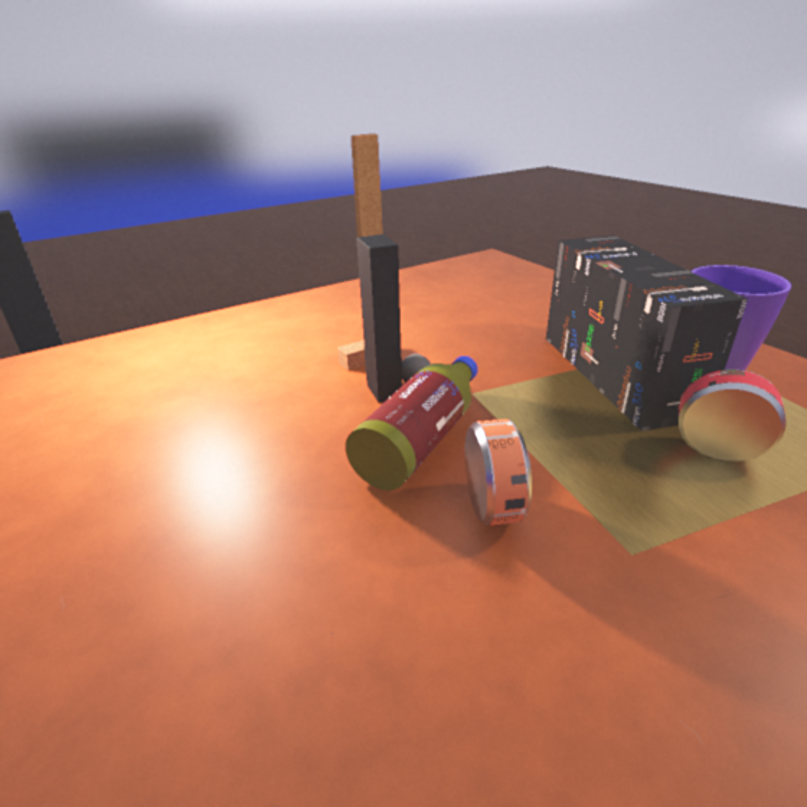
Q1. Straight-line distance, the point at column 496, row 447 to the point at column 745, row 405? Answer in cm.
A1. 24.5 cm

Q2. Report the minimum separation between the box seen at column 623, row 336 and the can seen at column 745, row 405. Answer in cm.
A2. 1.2 cm

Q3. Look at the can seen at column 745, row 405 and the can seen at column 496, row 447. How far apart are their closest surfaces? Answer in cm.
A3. 17.9 cm

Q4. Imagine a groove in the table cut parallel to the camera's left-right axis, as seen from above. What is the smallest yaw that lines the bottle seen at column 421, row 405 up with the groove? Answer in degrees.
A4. 60°

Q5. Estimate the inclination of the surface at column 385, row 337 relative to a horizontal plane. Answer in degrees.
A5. 90°

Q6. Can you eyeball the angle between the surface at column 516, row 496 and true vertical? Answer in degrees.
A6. 12°

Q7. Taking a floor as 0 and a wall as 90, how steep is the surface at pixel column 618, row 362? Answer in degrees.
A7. 90°

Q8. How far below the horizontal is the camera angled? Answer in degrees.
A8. 32°

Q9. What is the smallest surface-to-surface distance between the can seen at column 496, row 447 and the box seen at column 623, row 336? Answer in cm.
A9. 17.4 cm

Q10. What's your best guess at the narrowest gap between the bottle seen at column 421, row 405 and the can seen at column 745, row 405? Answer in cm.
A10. 20.0 cm

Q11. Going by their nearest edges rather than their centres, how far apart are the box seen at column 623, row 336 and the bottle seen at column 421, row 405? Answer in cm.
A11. 14.2 cm

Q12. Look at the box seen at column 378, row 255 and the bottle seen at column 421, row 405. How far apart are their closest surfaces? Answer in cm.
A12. 2.8 cm

